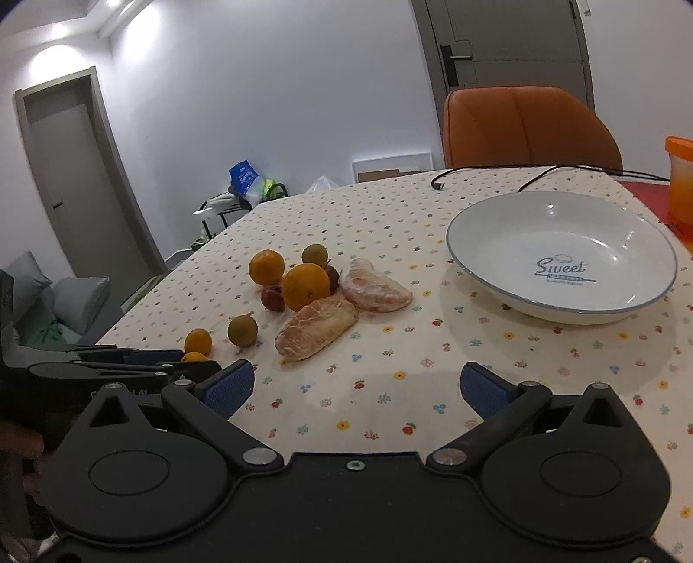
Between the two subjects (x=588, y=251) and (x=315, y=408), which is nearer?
(x=315, y=408)

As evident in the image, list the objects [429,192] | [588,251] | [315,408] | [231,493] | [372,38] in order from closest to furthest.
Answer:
[231,493]
[315,408]
[588,251]
[429,192]
[372,38]

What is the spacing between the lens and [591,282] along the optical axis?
0.214m

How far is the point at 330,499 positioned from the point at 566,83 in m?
1.884

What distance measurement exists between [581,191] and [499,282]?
28.5 centimetres

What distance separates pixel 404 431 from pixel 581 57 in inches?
74.46

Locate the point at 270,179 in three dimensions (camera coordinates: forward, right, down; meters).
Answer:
(1.903, -0.533, -0.672)

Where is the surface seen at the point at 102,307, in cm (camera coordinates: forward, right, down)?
(122.7, -124.5, 10.0)

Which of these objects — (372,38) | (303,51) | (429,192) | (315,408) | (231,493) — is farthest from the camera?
(303,51)

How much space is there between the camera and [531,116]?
59.7cm

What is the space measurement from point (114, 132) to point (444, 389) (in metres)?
2.984

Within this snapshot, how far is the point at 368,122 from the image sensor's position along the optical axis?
63.64 inches

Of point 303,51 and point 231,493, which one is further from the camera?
point 303,51

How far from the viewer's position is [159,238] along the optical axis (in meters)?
2.477

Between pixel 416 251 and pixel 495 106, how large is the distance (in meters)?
0.516

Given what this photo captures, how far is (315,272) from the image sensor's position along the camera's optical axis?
266 millimetres

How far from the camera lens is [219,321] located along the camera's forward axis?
12.03 inches

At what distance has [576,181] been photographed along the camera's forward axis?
406mm

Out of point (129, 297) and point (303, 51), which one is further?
point (129, 297)

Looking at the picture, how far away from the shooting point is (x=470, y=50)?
122.5cm

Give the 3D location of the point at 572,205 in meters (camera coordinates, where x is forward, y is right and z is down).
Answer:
(0.278, 0.228, -0.085)

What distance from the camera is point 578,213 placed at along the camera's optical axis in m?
0.272

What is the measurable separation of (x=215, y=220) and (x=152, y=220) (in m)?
0.788
